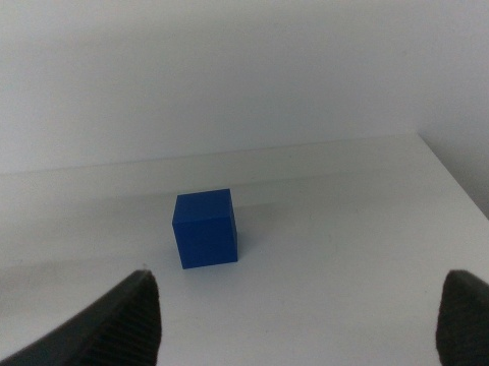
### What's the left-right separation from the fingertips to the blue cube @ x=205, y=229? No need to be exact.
7 cm to the left.

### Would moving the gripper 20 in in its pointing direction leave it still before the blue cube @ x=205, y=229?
No.

